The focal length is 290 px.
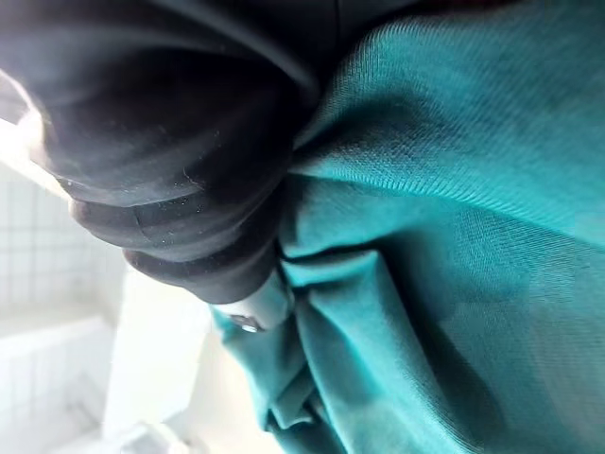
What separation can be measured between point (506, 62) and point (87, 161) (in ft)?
0.284

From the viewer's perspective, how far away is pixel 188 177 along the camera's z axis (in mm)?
61

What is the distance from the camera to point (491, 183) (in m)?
0.061

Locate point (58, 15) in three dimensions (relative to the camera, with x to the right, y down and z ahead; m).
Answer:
(-0.032, -0.030, 0.038)

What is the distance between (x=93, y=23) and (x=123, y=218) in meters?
0.041

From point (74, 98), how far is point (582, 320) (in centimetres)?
12.1

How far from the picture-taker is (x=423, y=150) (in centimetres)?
6.1

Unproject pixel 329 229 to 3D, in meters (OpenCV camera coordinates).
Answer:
(0.010, -0.003, 0.082)

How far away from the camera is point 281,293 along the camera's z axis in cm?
11.0

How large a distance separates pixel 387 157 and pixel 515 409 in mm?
97

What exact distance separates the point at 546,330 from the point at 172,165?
104 millimetres

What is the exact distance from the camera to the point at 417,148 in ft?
0.200

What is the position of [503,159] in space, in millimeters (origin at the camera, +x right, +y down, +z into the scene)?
(43, -16, 58)

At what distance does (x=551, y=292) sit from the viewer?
0.072 m

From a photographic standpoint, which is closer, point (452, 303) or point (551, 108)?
point (551, 108)

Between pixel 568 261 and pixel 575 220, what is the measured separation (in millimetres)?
12

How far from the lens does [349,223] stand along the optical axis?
0.259ft

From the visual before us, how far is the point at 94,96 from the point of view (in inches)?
1.97

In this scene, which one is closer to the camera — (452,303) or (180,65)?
(180,65)

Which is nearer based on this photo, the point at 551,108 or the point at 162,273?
the point at 551,108

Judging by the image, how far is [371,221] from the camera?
3.06 inches
